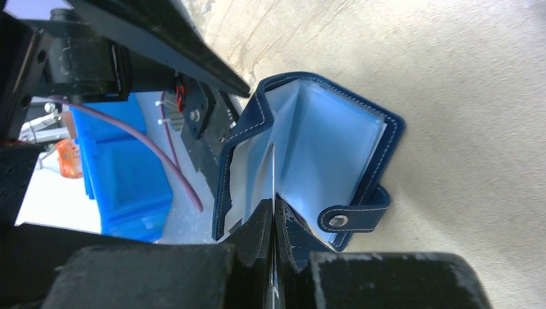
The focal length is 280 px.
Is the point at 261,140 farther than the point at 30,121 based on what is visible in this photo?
No

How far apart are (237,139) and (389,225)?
104 mm

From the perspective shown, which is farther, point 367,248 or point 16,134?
point 367,248

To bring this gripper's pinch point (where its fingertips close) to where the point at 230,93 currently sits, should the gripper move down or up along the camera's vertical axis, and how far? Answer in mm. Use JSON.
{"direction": "up", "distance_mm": 59}

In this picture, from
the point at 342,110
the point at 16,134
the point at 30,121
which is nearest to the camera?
the point at 16,134

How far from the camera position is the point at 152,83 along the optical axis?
1.085 feet

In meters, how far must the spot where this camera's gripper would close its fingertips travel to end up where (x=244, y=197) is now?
0.026

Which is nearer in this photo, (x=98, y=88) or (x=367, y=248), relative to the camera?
(x=367, y=248)

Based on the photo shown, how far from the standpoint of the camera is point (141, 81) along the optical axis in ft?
1.055

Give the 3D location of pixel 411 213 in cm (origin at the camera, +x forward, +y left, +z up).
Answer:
(15.4, -7.4, -3.0)

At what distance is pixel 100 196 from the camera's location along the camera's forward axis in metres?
0.419

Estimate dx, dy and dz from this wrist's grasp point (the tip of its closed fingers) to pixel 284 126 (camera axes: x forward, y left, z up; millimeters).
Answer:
(35, -6, 47)

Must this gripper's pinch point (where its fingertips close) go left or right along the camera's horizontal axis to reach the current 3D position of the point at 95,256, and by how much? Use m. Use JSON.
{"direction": "left", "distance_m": 0.020}

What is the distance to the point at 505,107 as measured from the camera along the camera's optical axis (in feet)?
0.371

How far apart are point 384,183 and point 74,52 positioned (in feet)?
0.970

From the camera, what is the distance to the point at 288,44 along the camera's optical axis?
0.207 m

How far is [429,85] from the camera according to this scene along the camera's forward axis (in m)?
0.135

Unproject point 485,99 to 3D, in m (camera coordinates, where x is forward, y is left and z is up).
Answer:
(0.118, -0.089, 0.025)

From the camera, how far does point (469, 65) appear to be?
0.120 metres

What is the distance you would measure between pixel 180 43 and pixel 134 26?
0.017 m

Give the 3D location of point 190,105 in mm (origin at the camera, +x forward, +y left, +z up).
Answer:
(341, 107, 64)

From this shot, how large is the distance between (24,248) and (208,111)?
22.1 cm

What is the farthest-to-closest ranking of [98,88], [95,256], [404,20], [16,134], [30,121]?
[30,121] → [98,88] → [404,20] → [16,134] → [95,256]

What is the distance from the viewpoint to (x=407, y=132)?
0.486 feet

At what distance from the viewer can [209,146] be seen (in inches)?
13.09

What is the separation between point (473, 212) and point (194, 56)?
0.141 m

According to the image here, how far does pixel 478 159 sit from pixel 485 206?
0.022 m
